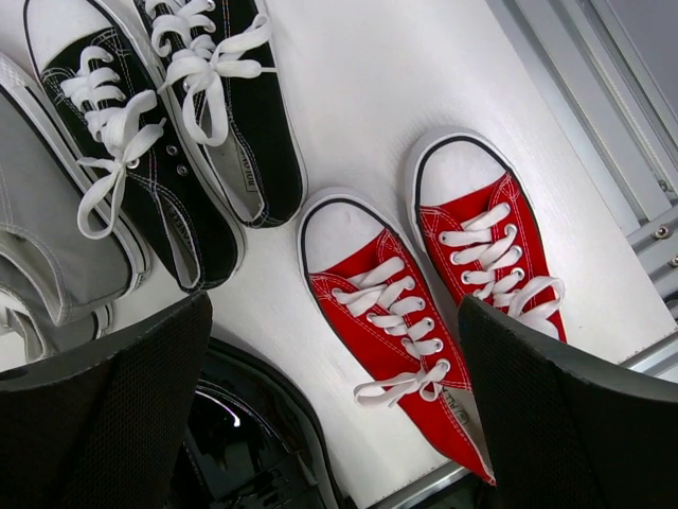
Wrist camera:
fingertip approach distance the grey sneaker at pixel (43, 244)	105 mm
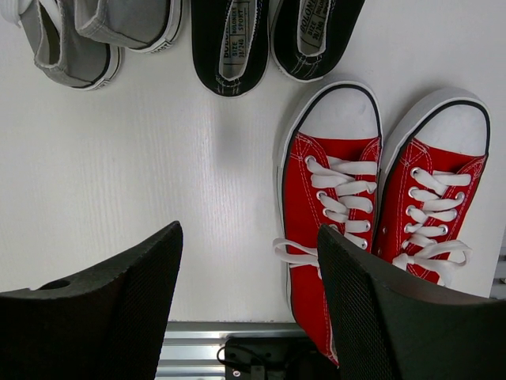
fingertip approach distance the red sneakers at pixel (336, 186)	87 mm
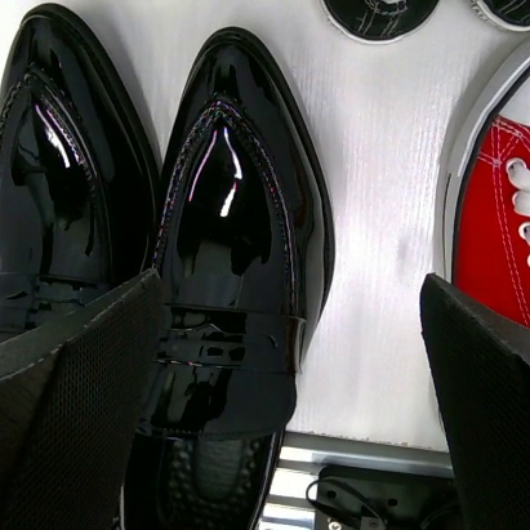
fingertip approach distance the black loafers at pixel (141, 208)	101 mm
